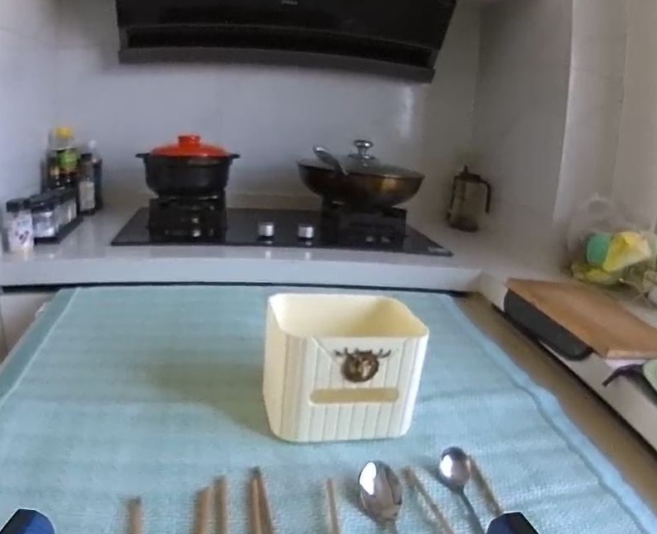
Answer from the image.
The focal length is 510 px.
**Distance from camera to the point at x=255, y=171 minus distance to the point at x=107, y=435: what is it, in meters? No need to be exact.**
by 1.0 m

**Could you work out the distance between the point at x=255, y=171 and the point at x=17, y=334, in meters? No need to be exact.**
Roughly 0.8 m in a straight line.

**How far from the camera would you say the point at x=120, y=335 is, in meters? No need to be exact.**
It's 0.7 m away.

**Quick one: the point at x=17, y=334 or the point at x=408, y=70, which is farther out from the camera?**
The point at x=408, y=70 lies farther out.

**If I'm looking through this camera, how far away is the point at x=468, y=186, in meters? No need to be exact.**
The point at x=468, y=186 sits about 1.5 m away.

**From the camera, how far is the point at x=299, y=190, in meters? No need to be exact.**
Depth: 1.5 m.

